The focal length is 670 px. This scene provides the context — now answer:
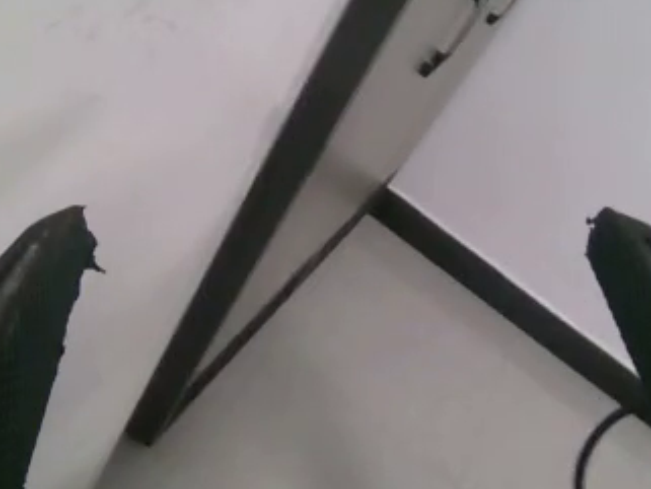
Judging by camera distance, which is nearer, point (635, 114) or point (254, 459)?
point (254, 459)

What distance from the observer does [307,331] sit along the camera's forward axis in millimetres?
1113

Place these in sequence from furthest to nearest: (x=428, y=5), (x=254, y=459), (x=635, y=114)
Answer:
(x=635, y=114) → (x=254, y=459) → (x=428, y=5)

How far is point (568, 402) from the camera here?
1.378 meters

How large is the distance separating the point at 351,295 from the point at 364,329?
7.5 cm

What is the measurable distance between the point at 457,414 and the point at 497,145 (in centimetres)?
49.1

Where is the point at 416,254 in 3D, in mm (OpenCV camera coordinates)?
(190, 22, 1416)

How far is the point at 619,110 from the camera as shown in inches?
44.03

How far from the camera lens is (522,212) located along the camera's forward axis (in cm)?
126.9

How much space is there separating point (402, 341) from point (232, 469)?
1.472 ft

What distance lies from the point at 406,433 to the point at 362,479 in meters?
0.137

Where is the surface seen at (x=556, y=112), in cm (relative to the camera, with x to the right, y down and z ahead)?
(39.3, -22.6, 115.9)

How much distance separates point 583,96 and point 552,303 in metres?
0.418

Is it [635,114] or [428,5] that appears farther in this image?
[635,114]

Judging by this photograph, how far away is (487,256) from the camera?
134.1cm

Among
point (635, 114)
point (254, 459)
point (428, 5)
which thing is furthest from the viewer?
point (635, 114)

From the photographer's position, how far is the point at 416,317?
1287 mm

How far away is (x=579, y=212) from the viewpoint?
1223 millimetres

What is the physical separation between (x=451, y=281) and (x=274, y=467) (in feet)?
2.127

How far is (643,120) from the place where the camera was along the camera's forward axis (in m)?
1.112

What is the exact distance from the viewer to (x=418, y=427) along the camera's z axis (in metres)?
1.110

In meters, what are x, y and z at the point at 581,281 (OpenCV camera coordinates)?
(0.482, 0.070, 1.283)
